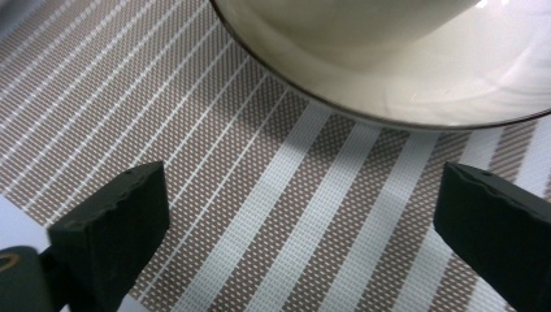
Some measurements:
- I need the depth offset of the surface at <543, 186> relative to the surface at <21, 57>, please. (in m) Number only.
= -0.025
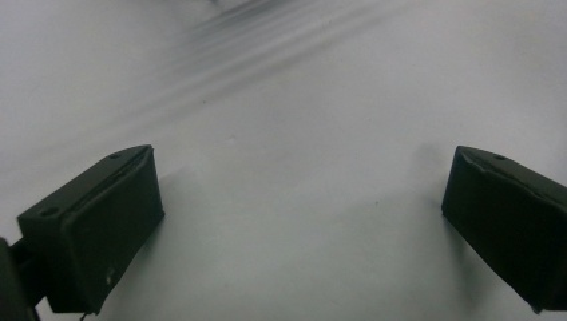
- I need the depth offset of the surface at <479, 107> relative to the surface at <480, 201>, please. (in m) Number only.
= 0.040
